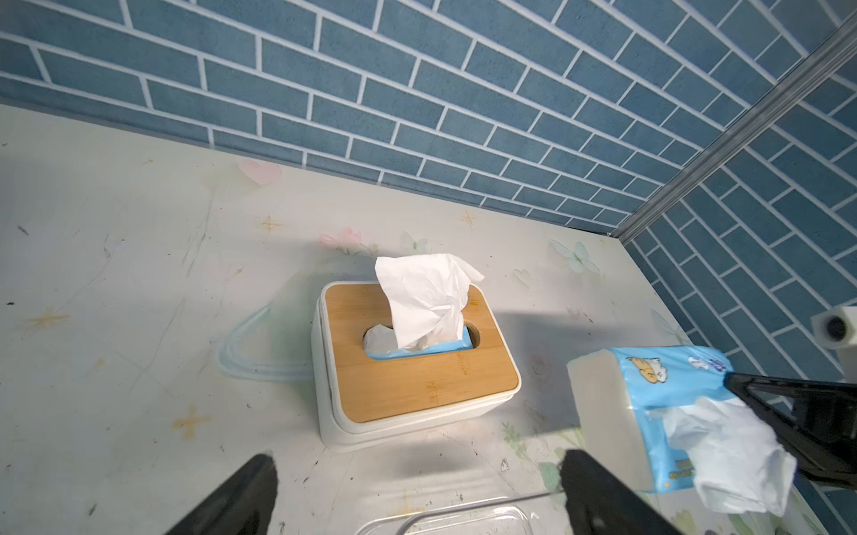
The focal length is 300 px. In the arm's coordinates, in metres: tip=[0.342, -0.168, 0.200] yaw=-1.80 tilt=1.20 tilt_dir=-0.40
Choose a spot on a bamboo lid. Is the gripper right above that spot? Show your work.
Bamboo lid: at (418, 371)
Going straight down, the gripper lands at: (321, 513)
Offset right in the image ~ 0.050 m
Offset up in the image ~ 0.087 m
Image right, in the arm's axes = (cos(yaw), sin(yaw)) = (cos(-1.80), sin(-1.80)) = (-0.227, -0.974)
Image up, in the arm's axes = (-sin(yaw), cos(yaw)) = (0.974, -0.227)
Move = offset right * image right + offset up * image up = 0.050 * (-0.227, -0.974) + 0.087 * (0.974, -0.227) = (0.073, -0.068) m
Goal = tip + move = (0.342, -0.168) + (0.073, -0.068) = (0.415, -0.236) m
Distance to move = sqrt(0.073**2 + (-0.068)**2) = 0.100 m
Lined up (within 0.02 m)? 0.100 >= 0.02, so no
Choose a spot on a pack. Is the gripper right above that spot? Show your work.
Pack: at (650, 384)
Going straight down, the gripper lands at: (321, 513)
Offset right in the image ~ 0.230 m
Offset up in the image ~ 0.078 m
Image right, in the arm's axes = (cos(yaw), sin(yaw)) = (cos(-1.80), sin(-1.80)) = (-0.227, -0.974)
Image up, in the arm's axes = (-sin(yaw), cos(yaw)) = (0.974, -0.227)
Move = offset right * image right + offset up * image up = 0.230 * (-0.227, -0.974) + 0.078 * (0.974, -0.227) = (0.024, -0.242) m
Goal = tip + move = (0.342, -0.168) + (0.024, -0.242) = (0.366, -0.410) m
Distance to move = sqrt(0.024**2 + (-0.242)**2) = 0.243 m
Lined up (within 0.02 m)? 0.243 >= 0.02, so no
